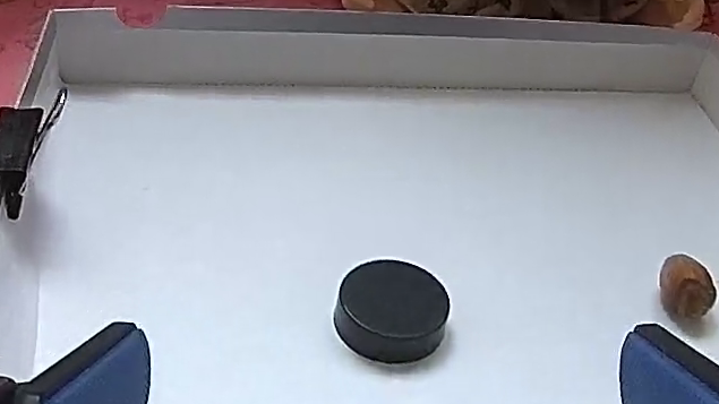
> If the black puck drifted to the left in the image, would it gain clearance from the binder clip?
no
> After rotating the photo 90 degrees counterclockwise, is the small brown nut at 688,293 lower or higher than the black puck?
higher
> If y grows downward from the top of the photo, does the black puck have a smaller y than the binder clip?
no
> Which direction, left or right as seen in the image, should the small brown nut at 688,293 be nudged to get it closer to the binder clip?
left
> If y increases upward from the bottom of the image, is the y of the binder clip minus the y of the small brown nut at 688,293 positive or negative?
positive
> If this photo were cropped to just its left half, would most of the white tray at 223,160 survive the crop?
yes
